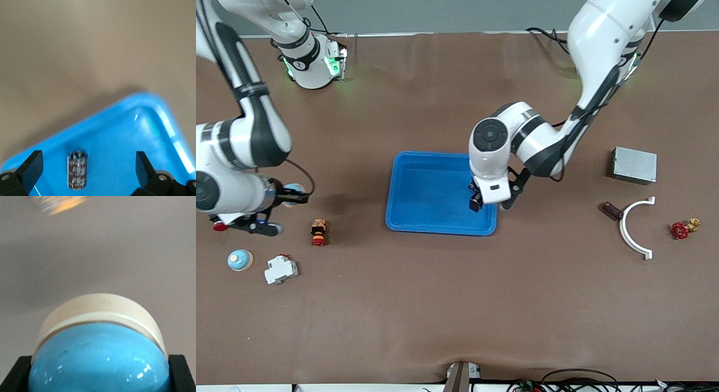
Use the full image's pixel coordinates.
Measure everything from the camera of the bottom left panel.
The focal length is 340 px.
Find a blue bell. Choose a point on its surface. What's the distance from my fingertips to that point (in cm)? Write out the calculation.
Where the fingertips would meet: at (101, 369), depth: about 16.4 cm
Blue bell: at (99, 382), depth: about 11.7 cm
Forward = object depth - fingertip depth = 11.7 - 16.4 = -4.7 cm
Right of the fingertips: about 0.2 cm
Down from the fingertips: about -1.2 cm
Total distance = sqrt(forward^2 + right^2 + down^2) = sqrt((-4.7)^2 + 0.2^2 + (-1.2)^2) = 4.9 cm
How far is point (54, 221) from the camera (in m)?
0.28
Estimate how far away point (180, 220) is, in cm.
29.3
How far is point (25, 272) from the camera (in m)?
0.30
